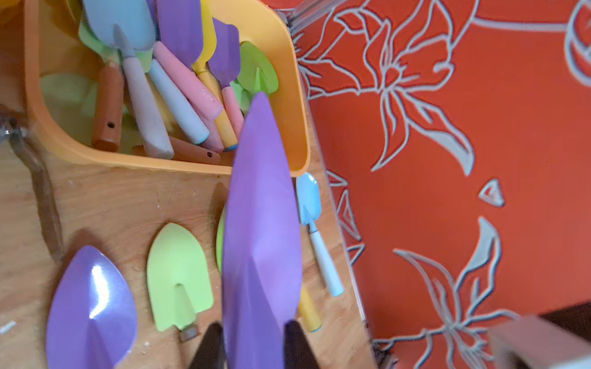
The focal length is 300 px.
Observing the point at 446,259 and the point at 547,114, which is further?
the point at 446,259

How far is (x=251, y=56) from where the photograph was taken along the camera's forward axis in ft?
1.498

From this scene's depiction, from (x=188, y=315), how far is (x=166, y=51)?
27.3cm

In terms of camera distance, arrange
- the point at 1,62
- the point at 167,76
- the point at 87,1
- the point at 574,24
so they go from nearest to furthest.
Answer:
the point at 1,62 → the point at 87,1 → the point at 167,76 → the point at 574,24

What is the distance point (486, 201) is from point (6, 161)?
669 millimetres

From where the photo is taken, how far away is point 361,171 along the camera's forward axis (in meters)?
0.691

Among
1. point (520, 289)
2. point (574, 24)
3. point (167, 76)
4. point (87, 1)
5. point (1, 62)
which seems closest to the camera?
point (1, 62)

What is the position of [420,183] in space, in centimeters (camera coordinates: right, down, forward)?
(23.6, -0.5, 63.2)

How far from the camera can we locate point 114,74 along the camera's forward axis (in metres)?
0.262

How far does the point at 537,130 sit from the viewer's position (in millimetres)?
531

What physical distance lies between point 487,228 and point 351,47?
0.410 m

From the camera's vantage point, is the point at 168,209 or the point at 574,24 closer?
the point at 168,209

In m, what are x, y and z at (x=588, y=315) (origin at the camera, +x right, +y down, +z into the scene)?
(0.113, 0.048, 0.141)

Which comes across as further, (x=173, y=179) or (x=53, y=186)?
(x=173, y=179)

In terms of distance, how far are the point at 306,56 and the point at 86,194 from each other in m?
0.586

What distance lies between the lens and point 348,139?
693 millimetres

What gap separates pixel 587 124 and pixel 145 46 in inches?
24.14

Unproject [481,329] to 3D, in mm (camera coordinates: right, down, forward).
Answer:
(328, 242, 622)

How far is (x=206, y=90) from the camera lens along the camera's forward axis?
1.094 ft

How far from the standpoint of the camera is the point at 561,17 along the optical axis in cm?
49.5

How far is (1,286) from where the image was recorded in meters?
0.199

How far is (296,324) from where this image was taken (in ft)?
0.311

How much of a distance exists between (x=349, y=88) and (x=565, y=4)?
33.3 cm
